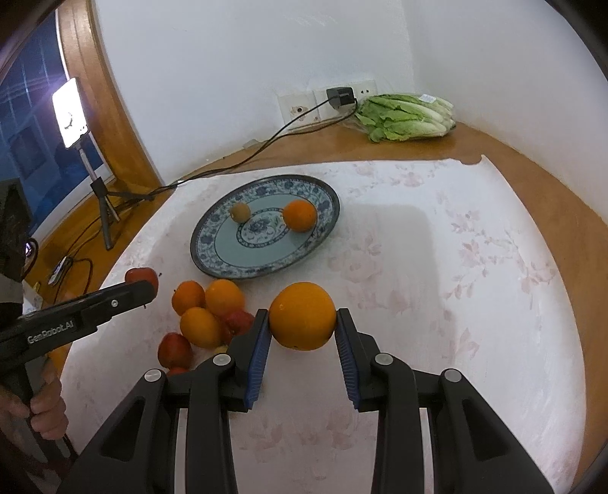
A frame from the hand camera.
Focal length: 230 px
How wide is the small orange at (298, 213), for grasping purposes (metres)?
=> 0.035 metres
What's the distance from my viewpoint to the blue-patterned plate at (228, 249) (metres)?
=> 0.251 metres
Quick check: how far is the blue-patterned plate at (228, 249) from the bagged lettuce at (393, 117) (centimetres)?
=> 37.6 centimetres
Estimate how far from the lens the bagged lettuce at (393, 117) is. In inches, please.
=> 14.3 inches
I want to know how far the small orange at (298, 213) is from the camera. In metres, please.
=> 0.229 metres
